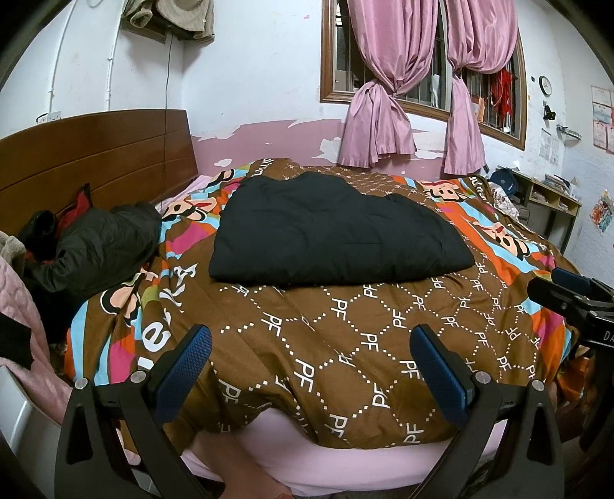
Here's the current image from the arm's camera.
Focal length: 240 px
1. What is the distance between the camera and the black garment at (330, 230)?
Roughly 36.0cm.
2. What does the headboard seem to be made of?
Brown wood
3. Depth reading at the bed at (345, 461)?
Roughly 20.6cm.
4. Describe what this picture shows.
A gripper with two blue-padded fingers faces a bed in a room, with a black padded item lying on a brown patterned cover and pink curtains at the window behind.
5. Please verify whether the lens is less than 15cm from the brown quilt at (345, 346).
No.
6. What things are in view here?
Bed, patterned cover, black padded item, clothes, curtains, window, desk, wall clock, gripper fingers
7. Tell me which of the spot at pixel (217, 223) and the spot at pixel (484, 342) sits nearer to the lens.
The spot at pixel (484, 342).
